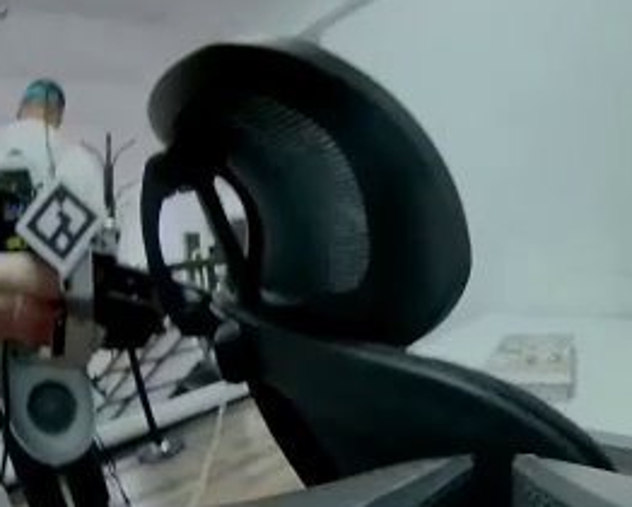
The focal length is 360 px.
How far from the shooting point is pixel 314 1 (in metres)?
1.81

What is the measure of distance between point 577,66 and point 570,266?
2.040 ft

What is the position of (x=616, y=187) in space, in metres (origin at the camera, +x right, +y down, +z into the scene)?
(0.793, -0.206, 0.766)

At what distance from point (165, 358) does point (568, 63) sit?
3864 mm

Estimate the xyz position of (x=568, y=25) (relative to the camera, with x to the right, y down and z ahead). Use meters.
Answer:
(0.670, -0.722, 0.825)

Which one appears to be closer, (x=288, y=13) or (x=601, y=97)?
(x=601, y=97)

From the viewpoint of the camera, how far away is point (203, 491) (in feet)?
5.80

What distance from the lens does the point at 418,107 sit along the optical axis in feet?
4.38

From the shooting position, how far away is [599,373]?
1.748 ft

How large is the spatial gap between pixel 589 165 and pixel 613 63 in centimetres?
31.2

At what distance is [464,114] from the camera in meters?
1.17

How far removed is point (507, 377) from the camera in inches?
22.29

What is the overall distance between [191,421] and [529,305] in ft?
8.18

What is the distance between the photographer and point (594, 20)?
2.481 feet

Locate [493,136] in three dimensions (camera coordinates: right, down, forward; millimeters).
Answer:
(548, -401, 1085)

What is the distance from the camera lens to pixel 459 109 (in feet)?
3.89

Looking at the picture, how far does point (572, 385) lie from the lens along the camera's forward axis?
1.627ft

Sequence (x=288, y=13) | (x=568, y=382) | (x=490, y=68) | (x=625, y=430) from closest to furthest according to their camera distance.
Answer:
(x=625, y=430), (x=568, y=382), (x=490, y=68), (x=288, y=13)

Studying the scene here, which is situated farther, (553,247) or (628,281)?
(553,247)

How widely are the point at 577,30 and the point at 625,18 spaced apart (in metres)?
0.15

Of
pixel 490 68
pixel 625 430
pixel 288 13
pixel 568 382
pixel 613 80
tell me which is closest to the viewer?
pixel 625 430

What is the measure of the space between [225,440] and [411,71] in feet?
7.41

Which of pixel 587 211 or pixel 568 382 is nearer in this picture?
pixel 568 382
